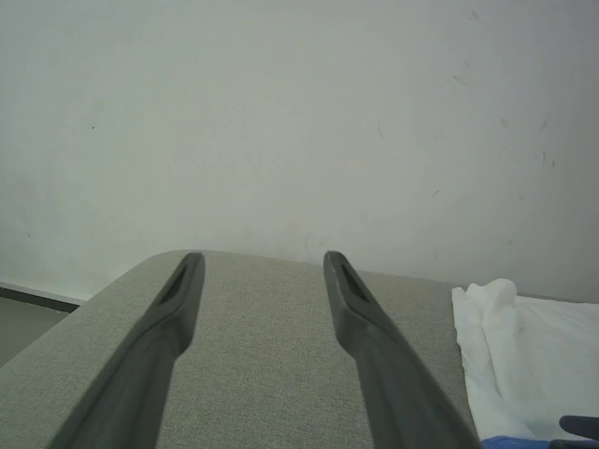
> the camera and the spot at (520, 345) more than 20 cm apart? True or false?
True.
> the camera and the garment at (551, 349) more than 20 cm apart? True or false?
True.
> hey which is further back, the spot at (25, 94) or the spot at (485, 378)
The spot at (25, 94).
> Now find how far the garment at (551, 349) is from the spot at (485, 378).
13 cm.
